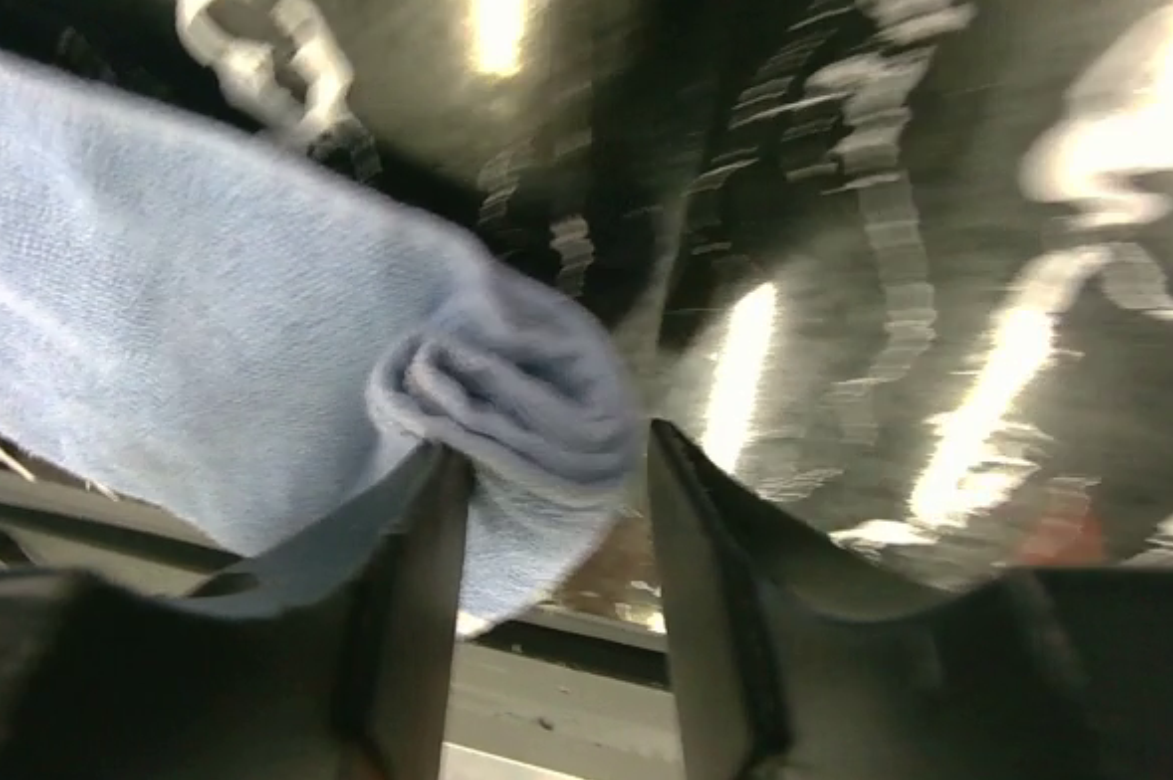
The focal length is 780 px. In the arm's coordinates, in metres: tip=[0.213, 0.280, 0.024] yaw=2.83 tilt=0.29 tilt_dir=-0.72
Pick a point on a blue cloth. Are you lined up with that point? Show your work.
Blue cloth: at (186, 315)
Where the gripper would land: (558, 436)
Offset right in the image ~ -0.074 m
Offset up in the image ~ 0.017 m
Image right, in the arm's axes = (cos(yaw), sin(yaw)) = (cos(2.83), sin(2.83)) = (-0.952, 0.307)
Image up, in the arm's axes = (-sin(yaw), cos(yaw)) = (-0.307, -0.952)
Move = offset right * image right + offset up * image up = -0.074 * (-0.952, 0.307) + 0.017 * (-0.307, -0.952) = (0.065, -0.039) m
Goal = tip + move = (0.213, 0.280) + (0.065, -0.039) = (0.278, 0.241) m
Length of the move = sqrt(0.065**2 + (-0.039)**2) = 0.076 m
Lined up (within 0.02 m)? 0.076 >= 0.02, so no
